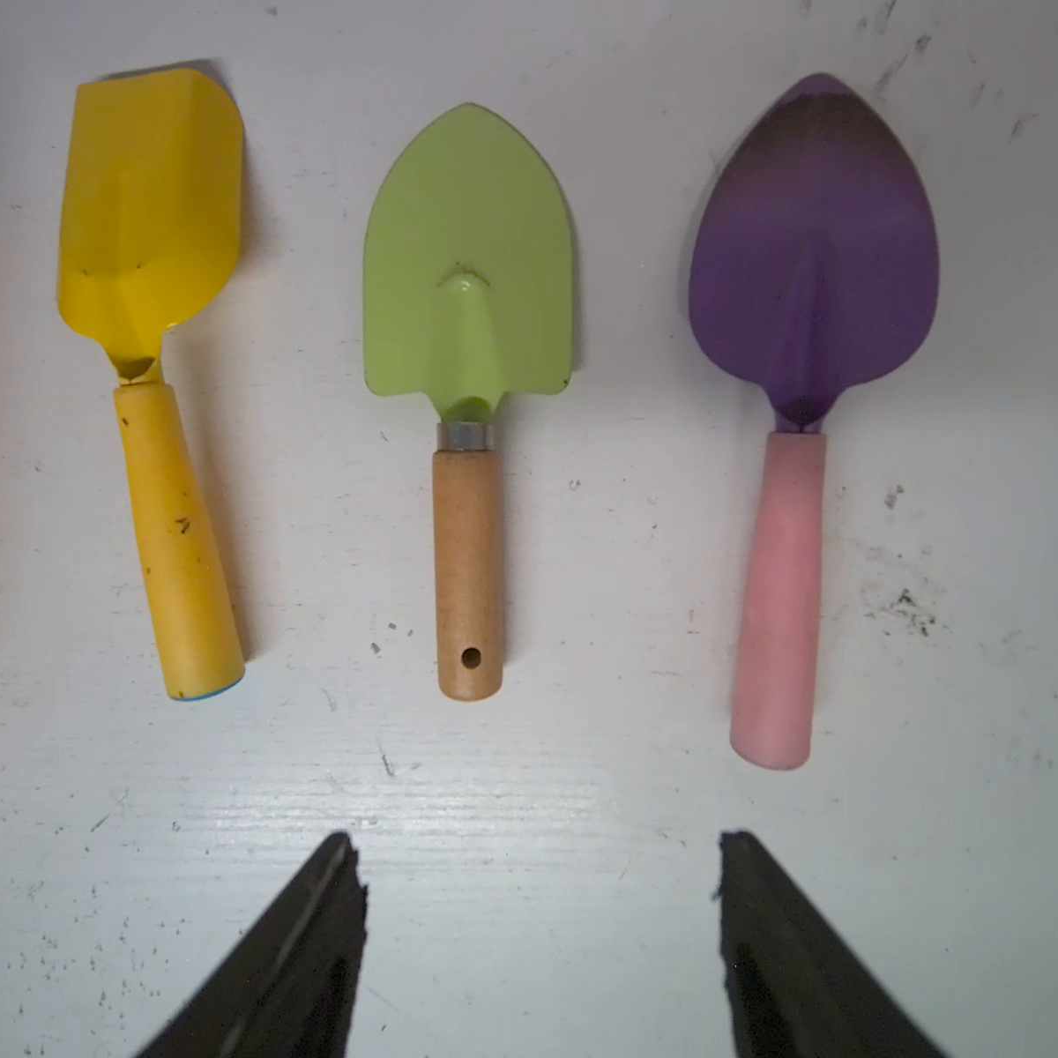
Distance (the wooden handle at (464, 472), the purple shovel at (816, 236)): 12.9 cm.
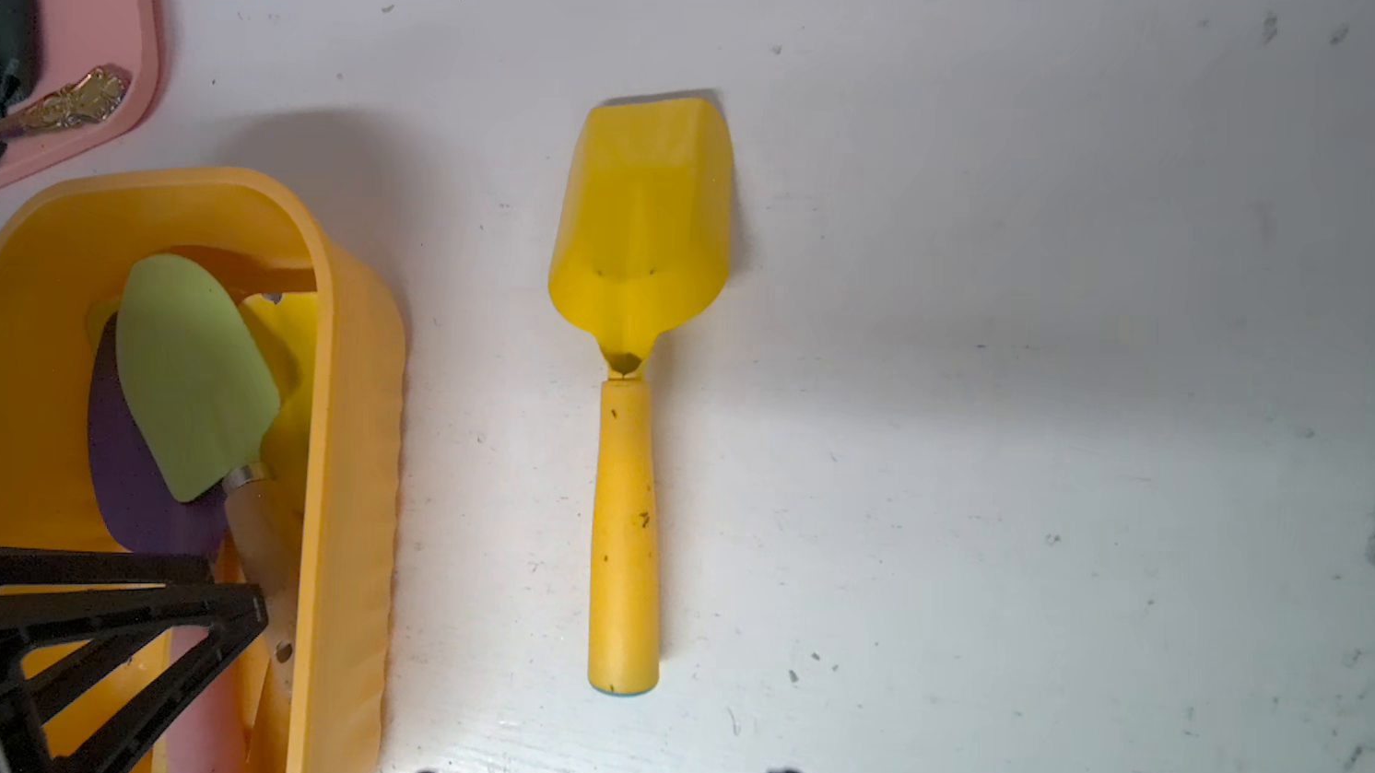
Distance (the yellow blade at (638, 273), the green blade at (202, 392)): 17.9 cm.
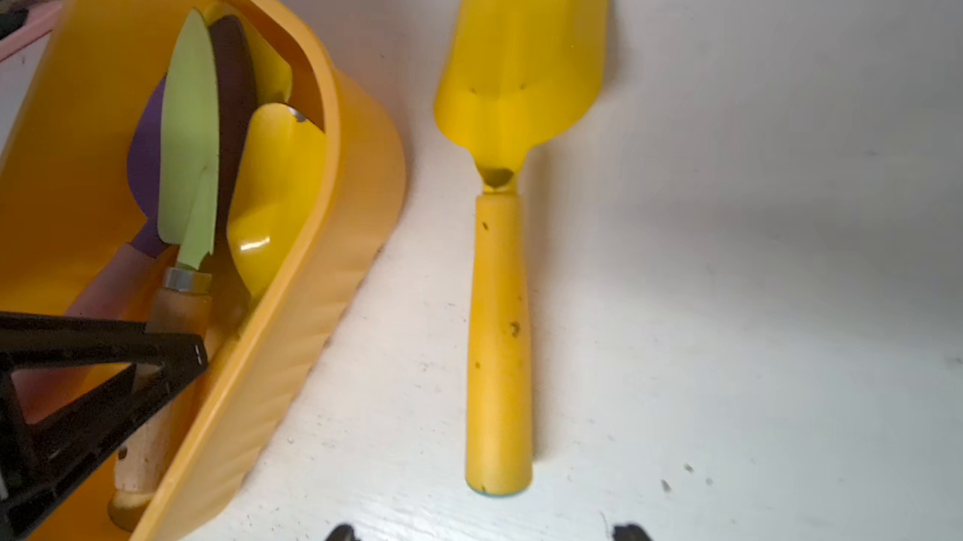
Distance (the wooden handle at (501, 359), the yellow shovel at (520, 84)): 8.8 cm.
